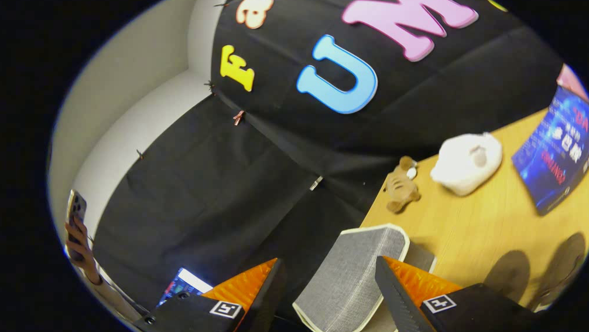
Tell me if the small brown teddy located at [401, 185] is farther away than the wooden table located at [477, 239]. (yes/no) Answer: yes
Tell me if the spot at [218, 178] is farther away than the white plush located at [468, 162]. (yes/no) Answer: yes
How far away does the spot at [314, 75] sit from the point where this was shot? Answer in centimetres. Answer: Along the camera's viewing axis, the spot at [314, 75] is 70.9 centimetres out.
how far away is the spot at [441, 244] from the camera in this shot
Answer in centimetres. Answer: In this image, the depth of the spot at [441, 244] is roughly 29.9 centimetres.
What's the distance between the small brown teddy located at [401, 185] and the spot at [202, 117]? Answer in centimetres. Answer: The vector from the small brown teddy located at [401, 185] to the spot at [202, 117] has a length of 135.3 centimetres.
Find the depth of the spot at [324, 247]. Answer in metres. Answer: In this image, the depth of the spot at [324, 247] is roughly 0.981 metres.
